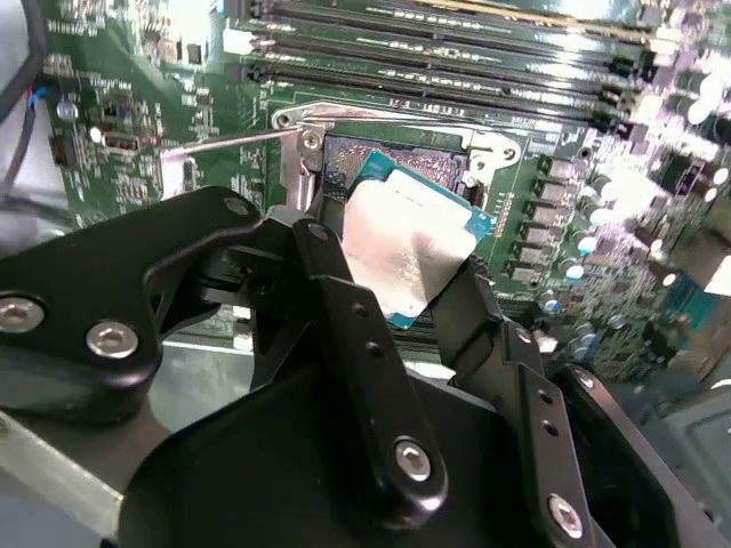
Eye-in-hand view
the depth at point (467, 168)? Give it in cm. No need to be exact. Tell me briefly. The distance from the camera to point (467, 168) is 19 centimeters.
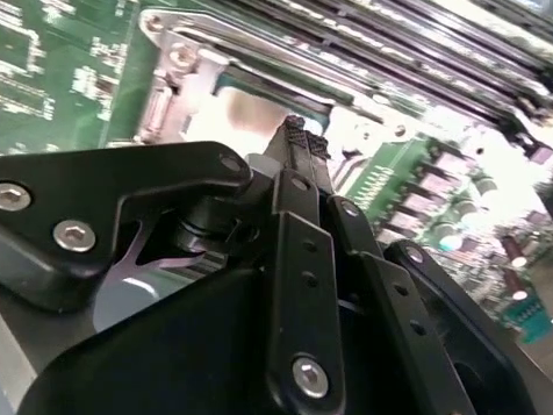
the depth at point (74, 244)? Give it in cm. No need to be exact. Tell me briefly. The distance from the camera to point (74, 244) is 7 centimeters.
